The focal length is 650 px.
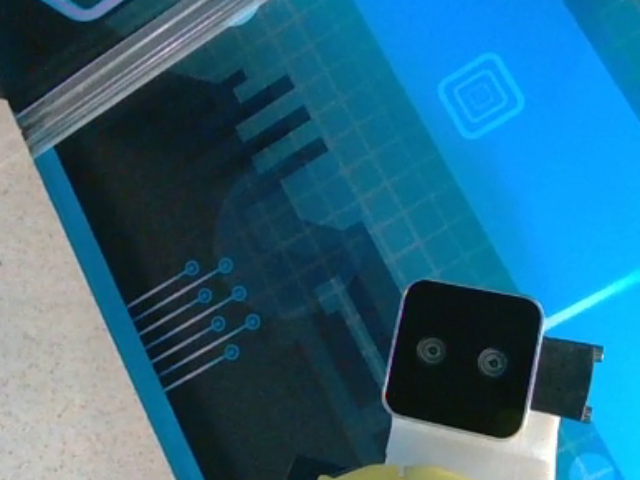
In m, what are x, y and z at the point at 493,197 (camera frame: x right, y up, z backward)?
(0.184, 0.045, -0.669)

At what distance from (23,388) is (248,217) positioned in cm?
29.5

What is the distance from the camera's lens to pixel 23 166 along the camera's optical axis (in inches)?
29.96

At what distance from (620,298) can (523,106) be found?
223 mm

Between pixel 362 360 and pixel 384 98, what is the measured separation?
0.951ft

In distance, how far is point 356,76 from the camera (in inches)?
28.87

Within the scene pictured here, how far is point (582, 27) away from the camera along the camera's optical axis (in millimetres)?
652

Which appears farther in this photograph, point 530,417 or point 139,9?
point 139,9

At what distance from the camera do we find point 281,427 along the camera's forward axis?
28.40 inches

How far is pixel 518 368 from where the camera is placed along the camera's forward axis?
177mm

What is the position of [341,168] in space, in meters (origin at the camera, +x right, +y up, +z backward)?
(0.025, 0.080, -0.729)

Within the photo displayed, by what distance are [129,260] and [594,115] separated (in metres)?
0.559

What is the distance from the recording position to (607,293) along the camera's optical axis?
0.620 meters

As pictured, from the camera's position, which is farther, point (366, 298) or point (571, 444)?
point (366, 298)

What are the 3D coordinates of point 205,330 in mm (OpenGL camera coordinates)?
(-131, -105, -765)

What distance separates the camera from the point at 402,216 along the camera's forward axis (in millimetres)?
700

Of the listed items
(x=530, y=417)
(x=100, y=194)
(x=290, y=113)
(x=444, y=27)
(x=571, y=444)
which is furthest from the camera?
(x=100, y=194)

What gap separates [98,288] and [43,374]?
17.9cm

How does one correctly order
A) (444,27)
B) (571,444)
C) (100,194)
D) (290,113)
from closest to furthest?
(571,444) → (444,27) → (290,113) → (100,194)

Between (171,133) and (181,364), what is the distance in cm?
27.8

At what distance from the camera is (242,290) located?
755 millimetres

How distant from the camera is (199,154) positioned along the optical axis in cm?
79.1

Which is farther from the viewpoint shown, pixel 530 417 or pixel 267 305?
pixel 267 305
